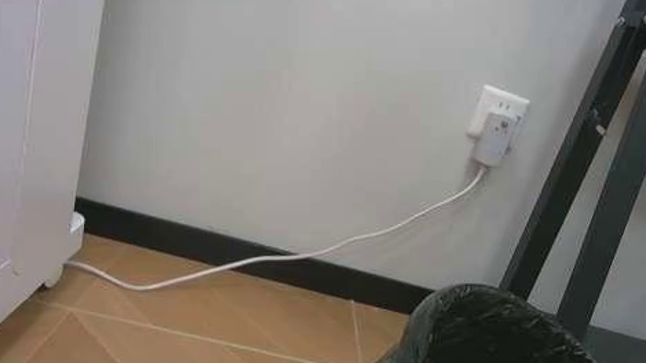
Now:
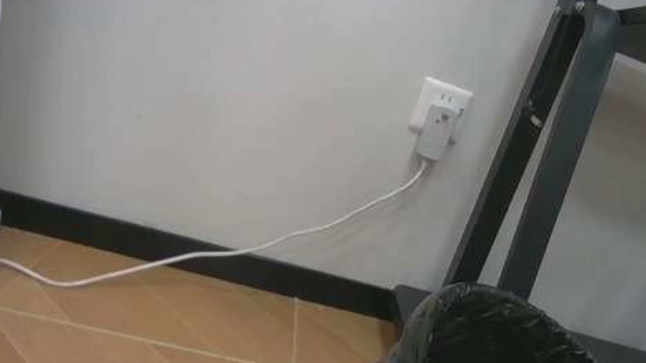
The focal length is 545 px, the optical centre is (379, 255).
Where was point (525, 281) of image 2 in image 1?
[593, 290]
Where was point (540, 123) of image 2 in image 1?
[604, 132]
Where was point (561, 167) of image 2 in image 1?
[630, 177]
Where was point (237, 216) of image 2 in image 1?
[298, 221]
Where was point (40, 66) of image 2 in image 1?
[115, 77]
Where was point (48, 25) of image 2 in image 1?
[124, 38]
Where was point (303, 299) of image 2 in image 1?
[359, 301]
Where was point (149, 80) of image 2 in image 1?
[218, 90]
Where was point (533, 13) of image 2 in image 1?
[592, 22]
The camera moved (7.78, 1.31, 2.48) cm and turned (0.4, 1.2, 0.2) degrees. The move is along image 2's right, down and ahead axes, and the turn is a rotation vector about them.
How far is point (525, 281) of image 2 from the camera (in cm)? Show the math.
In image 1: (593, 290)
Lens distortion: small
Without the rotation = (593, 290) rotated by (-0.4, -1.2, -0.2) degrees = (580, 293)
Shift in x = 580 - 525 = 55 px
Pixels from centre = 580 - 379 = 201 px
Depth = (focal length * move right - pixels from centre * move ahead) / shift = (545 * 7.78 - 201 * 2.48) / 55 = (4240.1 - 498.48) / 55 = 3741.62 / 55 = 68.0 cm
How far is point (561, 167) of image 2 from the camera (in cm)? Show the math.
In image 1: (630, 177)
Lens distortion: small
Without the rotation = (630, 177) rotated by (-0.4, -1.2, -0.2) degrees = (616, 181)
Shift in x = 616 - 561 = 55 px
Pixels from centre = 616 - 379 = 237 px
Depth = (focal length * move right - pixels from centre * move ahead) / shift = (545 * 7.78 - 237 * 2.48) / 55 = (4240.1 - 587.76) / 55 = 3652.34 / 55 = 66.4 cm
